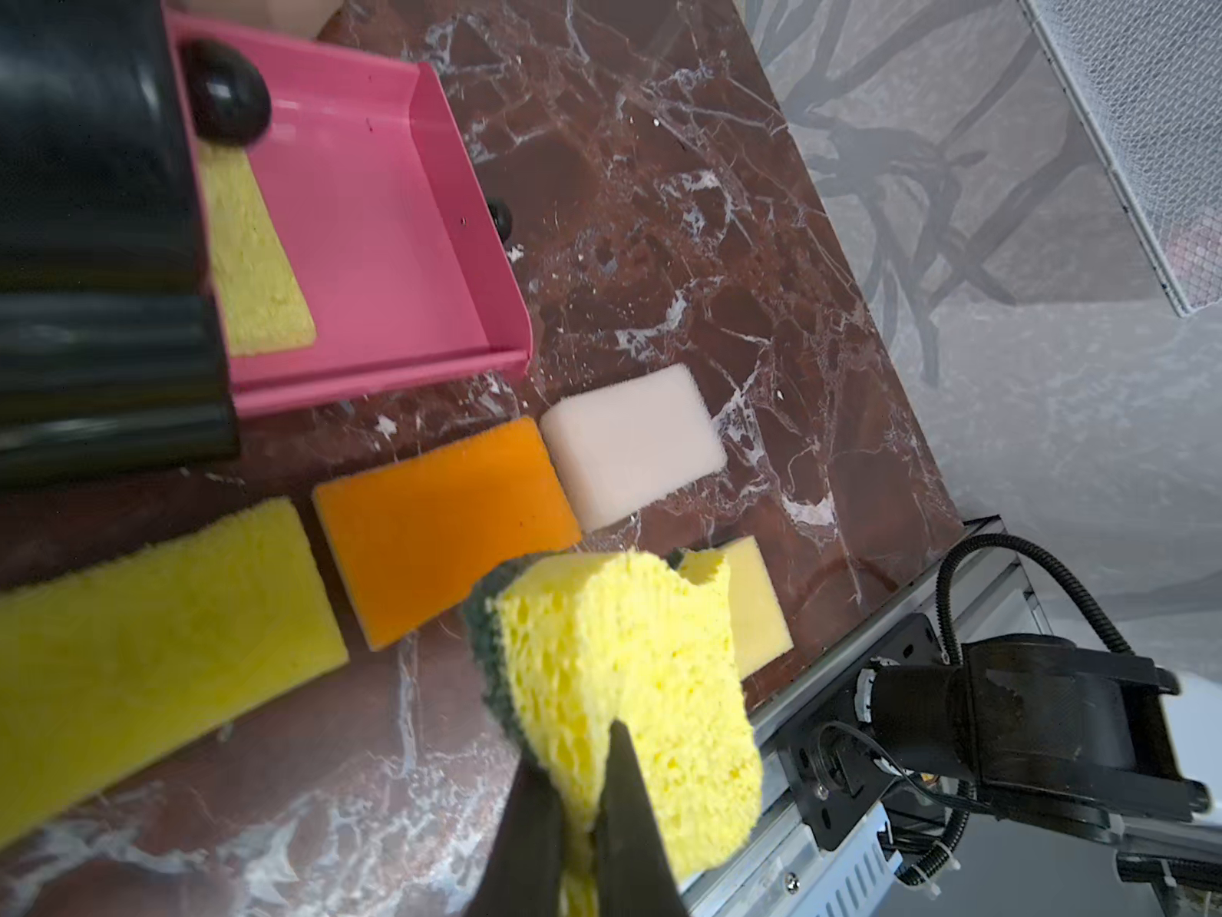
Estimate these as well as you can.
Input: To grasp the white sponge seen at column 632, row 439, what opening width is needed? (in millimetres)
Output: Somewhere near 69 mm.
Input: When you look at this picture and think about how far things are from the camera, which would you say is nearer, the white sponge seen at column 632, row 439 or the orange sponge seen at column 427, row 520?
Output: The nearer one is the orange sponge.
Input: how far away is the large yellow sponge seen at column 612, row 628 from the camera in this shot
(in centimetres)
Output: Maybe 9.1 cm.
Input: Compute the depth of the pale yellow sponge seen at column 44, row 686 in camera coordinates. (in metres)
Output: It's about 0.167 m away.
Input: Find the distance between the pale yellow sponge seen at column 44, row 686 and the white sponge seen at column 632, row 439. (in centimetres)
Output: I get 26.1 cm.
